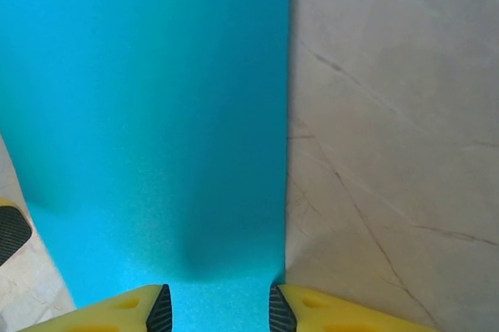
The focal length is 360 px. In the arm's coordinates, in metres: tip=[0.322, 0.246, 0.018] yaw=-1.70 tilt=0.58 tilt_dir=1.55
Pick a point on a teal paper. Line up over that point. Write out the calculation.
Teal paper: at (131, 64)
Going straight down, the gripper lands at: (232, 287)
Gap right in the image ≈ -0.026 m
Gap up in the image ≈ 0.057 m
Image right, in the arm's axes = (cos(yaw), sin(yaw)) = (cos(-1.70), sin(-1.70)) = (-0.129, -0.992)
Image up, in the arm's axes = (-sin(yaw), cos(yaw)) = (0.992, -0.129)
Move = gap right × image right + gap up × image up = -0.026 × (-0.129, -0.992) + 0.057 × (0.992, -0.129) = (0.060, 0.018) m
New position = tip + move = (0.322, 0.246) + (0.060, 0.018) = (0.382, 0.264) m
Length of the move = √(0.060² + 0.018²) = 0.063 m
Already lined up (within 0.02 m)? 0.063 ≥ 0.02, so no
